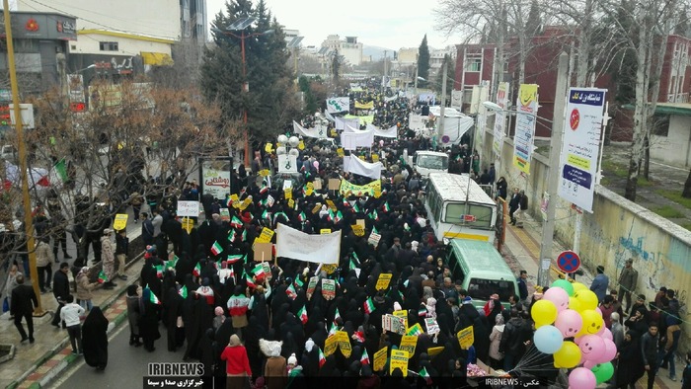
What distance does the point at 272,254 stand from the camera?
14.7 metres

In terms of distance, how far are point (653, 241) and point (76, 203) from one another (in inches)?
534

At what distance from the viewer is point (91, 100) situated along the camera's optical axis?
845 inches

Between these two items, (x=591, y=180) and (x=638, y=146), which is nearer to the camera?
(x=591, y=180)

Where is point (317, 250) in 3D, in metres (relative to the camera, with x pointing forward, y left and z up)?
(13.52, 0.61, -1.21)

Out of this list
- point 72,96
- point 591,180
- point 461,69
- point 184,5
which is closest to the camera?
point 591,180

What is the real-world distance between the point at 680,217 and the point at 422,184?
8.94m

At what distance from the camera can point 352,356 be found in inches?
358

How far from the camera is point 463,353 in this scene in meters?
9.82

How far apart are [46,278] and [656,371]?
12.8 m

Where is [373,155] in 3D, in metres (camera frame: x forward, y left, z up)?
(26.95, -1.22, 1.69)

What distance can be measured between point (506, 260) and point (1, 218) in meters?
13.0

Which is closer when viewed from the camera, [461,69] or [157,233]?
[157,233]

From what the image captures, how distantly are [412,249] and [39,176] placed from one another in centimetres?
948

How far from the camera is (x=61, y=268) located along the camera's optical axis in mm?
11938

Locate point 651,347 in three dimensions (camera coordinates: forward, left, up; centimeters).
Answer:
(993, -486, -243)

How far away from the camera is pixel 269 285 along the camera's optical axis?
12375 millimetres

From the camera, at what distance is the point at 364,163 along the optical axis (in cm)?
2328

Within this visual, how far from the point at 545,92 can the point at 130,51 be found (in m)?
34.1

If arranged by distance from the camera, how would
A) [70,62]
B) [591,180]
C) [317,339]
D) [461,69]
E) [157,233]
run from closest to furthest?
[317,339]
[591,180]
[157,233]
[70,62]
[461,69]

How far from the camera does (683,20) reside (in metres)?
18.3

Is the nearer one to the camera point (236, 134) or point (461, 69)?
point (236, 134)

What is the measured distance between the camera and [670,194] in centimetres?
2139
